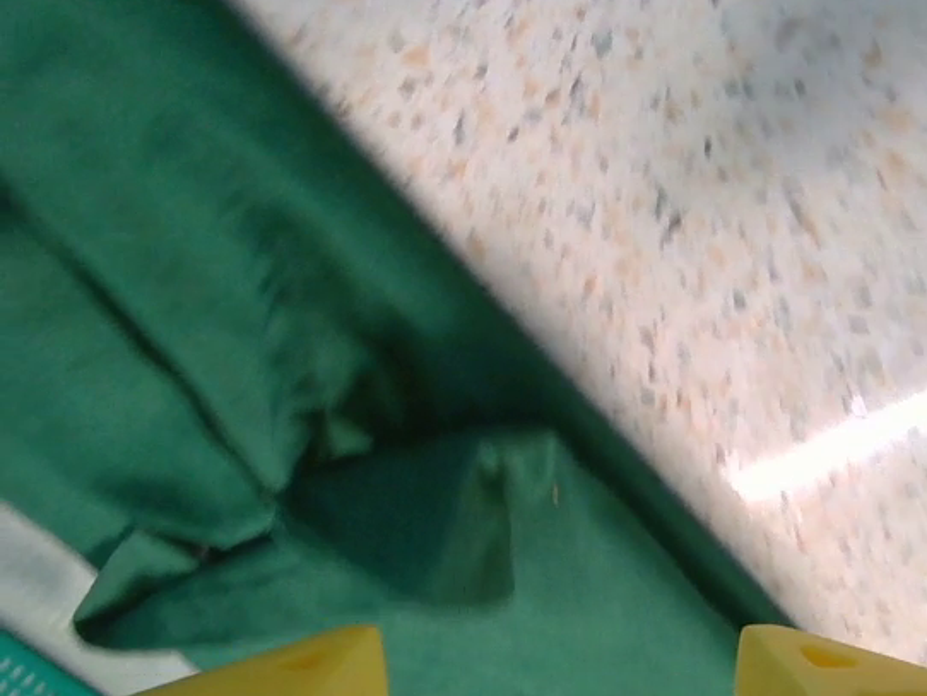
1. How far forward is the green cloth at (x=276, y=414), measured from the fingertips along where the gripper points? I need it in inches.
4.1 inches
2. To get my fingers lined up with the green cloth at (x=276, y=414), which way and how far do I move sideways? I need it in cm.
Left by 8.1 centimeters
